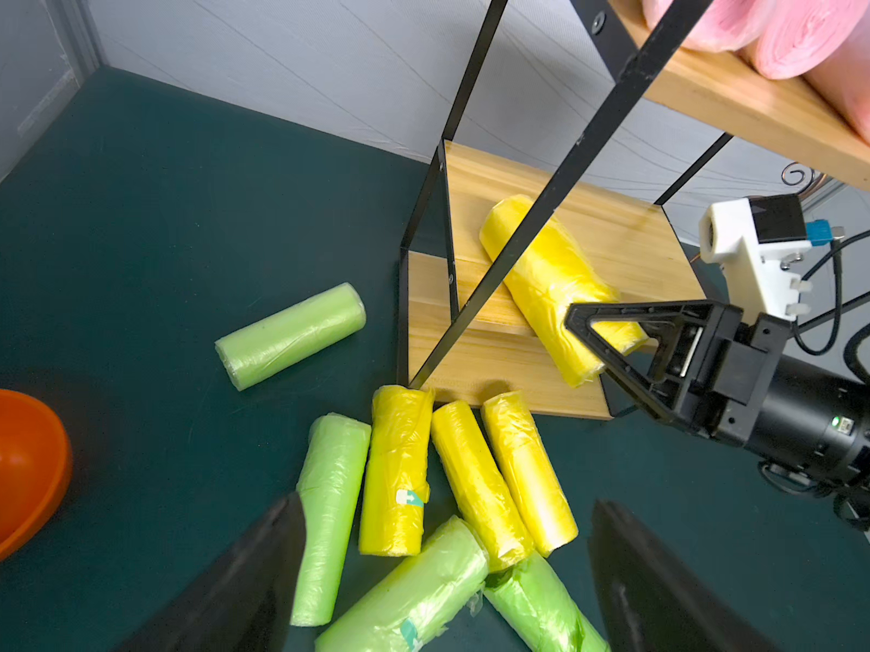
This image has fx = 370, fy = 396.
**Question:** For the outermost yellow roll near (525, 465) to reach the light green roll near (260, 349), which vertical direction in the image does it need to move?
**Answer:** Up

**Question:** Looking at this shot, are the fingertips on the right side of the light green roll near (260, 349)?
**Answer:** Yes

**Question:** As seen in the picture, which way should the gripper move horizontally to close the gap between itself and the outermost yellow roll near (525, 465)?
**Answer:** Right

